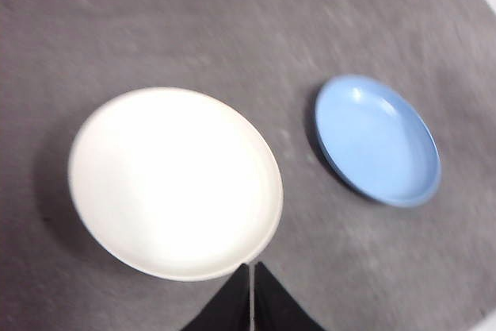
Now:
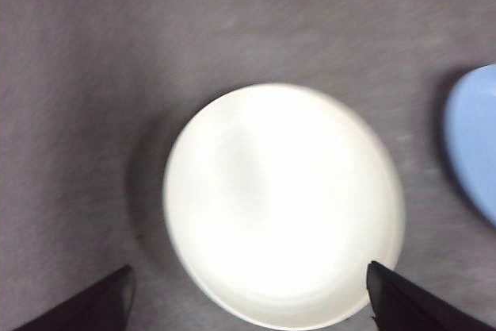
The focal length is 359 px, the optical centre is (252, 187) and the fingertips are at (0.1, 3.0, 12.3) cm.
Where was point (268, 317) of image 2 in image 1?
[175, 271]
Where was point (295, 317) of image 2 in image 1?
[200, 269]
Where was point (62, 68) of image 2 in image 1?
out of view
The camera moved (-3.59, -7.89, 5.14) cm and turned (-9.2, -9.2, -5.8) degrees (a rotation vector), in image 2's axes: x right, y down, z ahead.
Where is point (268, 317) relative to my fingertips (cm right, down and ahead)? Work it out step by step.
Match in image 1: (175, 271)
Lens distortion: small
Without the rotation = (175, 271) rotated by (9.2, 9.2, 5.8) degrees = (230, 206)
Shift in y = 206 − 317 = -111 px
Pixels from centre = 206 − 187 = 19 px
Depth = (focal length × move down − pixels from centre × move ahead) / shift = (359 × (-7.89) − 19 × 5.14) / (-111) = (-2832.51 − 97.66) / (-111) = -2930.17 / (-111) = 26.4 cm
Right of the camera = (x − centre x) × depth / focal length = (268 − 252) × 26.4 / 359 = 1.2 cm
Down from the camera = (y − centre y) × depth / focal length = (317 − 187) × 26.4 / 359 = 9.6 cm
Offset = (right, down, depth) − fingertips = (1.2, 9.6, 26.4) − (0.1, 3.0, 12.3) = (1.1, 6.6, 14.1) cm
If I closed now, would that point be between the fingertips? no
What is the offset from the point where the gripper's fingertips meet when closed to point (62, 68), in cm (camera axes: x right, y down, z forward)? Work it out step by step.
Match in image 1: out of view, so can't triangulate
Depth by eye ≈ 29.6 cm
Right of the camera = (x − centre x) × depth / focal length = (62 − 252) × 29.6 / 359 = -15.7 cm
Down from the camera = (y − centre y) × depth / focal length = (68 − 187) × 29.6 / 359 = -9.8 cm
Offset = (right, down, depth) − fingertips = (-15.7, -9.8, 29.6) − (0.1, 3.0, 12.3) = (-15.8, -12.8, 17.3) cm
If I closed now, would that point be between the fingertips? no
